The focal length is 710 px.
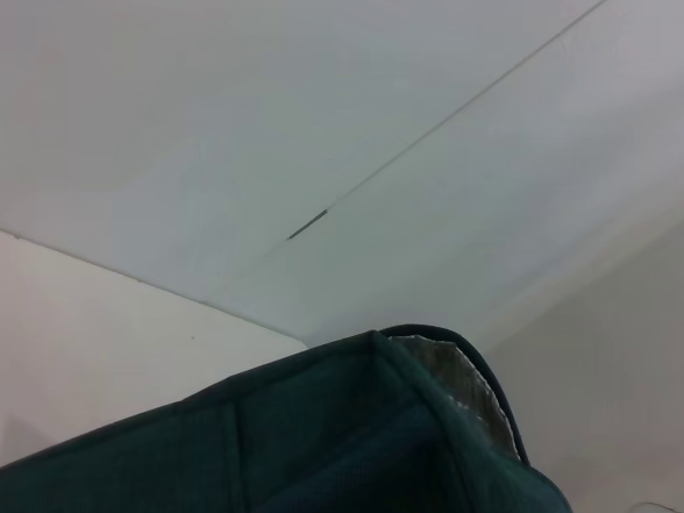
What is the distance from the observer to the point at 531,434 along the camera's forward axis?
57.48 inches

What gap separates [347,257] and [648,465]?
96.9cm

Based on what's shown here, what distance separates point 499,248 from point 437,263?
124 millimetres

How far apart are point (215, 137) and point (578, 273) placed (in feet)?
3.428

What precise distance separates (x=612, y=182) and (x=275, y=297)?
0.521 m

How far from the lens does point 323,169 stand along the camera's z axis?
1.845 ft

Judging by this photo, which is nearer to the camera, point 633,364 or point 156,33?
point 156,33

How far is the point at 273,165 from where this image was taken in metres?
0.523

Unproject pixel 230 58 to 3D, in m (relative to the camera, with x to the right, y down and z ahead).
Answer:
(-0.064, -0.114, 0.410)

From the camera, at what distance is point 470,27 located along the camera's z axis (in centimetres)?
50.8

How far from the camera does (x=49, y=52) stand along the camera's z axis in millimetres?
345

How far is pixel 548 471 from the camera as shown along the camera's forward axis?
4.719 feet

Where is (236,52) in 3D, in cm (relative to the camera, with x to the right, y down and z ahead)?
(-6.1, -11.7, 40.9)

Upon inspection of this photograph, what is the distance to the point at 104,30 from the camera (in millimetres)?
351

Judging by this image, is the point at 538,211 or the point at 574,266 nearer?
the point at 538,211

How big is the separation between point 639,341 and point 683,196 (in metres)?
0.328

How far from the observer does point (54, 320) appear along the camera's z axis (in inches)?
16.75

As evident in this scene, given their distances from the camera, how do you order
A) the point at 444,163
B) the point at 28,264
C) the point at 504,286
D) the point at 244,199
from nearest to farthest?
the point at 28,264
the point at 244,199
the point at 444,163
the point at 504,286

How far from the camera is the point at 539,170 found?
2.629ft

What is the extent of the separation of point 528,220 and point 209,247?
1.645 ft

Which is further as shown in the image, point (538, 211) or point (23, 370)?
point (538, 211)

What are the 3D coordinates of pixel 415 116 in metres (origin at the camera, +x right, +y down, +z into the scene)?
(0.059, -0.112, 0.568)

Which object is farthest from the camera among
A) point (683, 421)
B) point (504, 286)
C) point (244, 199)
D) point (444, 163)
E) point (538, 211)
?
point (683, 421)
